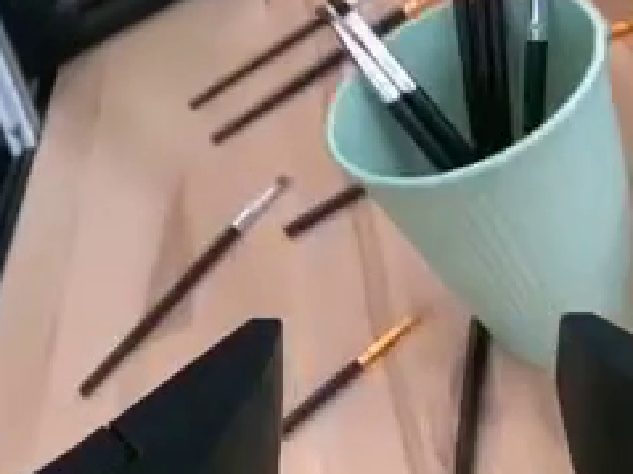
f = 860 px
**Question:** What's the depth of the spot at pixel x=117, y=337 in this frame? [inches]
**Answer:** Maybe 16.5 inches.

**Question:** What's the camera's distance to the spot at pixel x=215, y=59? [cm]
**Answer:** Somewhere near 57.5 centimeters.

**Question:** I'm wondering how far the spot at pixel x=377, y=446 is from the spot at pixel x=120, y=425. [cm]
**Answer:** It's about 23.3 centimeters.

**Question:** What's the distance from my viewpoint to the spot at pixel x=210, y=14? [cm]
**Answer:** Its depth is about 63.0 centimeters.

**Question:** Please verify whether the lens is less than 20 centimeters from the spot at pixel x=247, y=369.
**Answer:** Yep

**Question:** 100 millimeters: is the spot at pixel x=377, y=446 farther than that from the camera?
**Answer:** Yep

